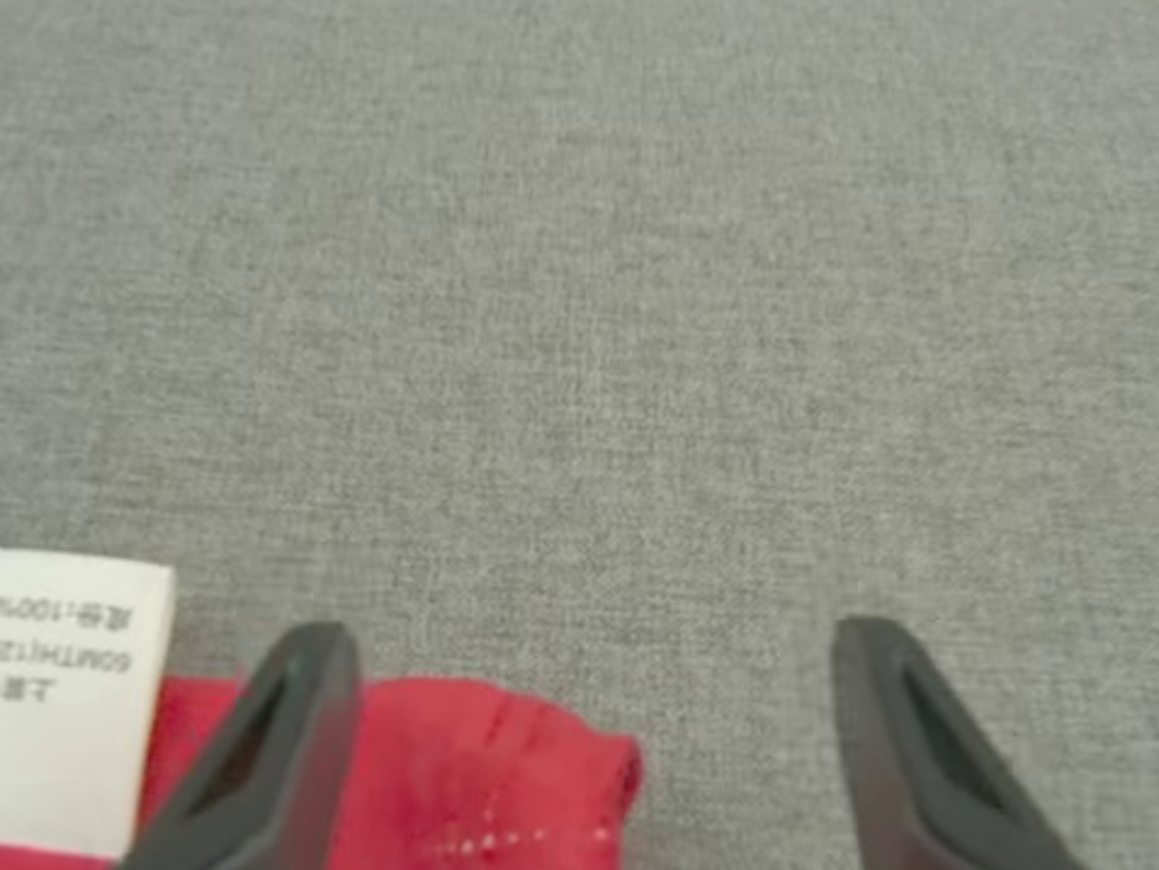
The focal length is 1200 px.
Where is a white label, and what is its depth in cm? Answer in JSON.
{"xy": [35, 698], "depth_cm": 13.1}
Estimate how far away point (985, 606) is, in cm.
16.4
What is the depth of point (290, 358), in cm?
17.8
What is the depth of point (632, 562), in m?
0.163
